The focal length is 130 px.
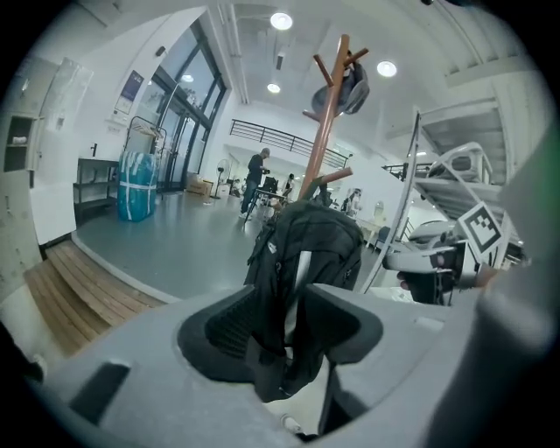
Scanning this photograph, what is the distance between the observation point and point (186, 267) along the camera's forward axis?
3.307 feet

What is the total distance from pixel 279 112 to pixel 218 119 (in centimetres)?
294.4

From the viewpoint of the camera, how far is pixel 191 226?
180.8 centimetres

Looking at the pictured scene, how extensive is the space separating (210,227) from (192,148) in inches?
140.12

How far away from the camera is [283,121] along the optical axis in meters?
5.470

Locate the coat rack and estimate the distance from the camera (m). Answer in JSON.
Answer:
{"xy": [325, 132], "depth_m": 0.279}

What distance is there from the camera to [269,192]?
108.71 inches

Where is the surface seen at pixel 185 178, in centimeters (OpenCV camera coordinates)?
(-321.2, -146.2, 386.3)

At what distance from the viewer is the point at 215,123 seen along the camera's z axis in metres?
4.257

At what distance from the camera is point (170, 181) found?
311.5cm

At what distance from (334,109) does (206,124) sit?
5.514m

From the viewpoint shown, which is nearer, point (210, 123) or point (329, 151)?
point (210, 123)

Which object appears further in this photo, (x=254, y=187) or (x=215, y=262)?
(x=254, y=187)

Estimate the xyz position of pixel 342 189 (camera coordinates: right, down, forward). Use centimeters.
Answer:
(297.1, -152.5, 583.4)

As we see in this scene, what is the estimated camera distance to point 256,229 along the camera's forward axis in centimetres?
260.4

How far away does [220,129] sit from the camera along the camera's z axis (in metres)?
4.617

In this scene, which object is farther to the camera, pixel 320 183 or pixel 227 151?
pixel 227 151

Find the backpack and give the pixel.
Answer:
(306, 245)

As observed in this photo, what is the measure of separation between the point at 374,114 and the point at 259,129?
5.253 m
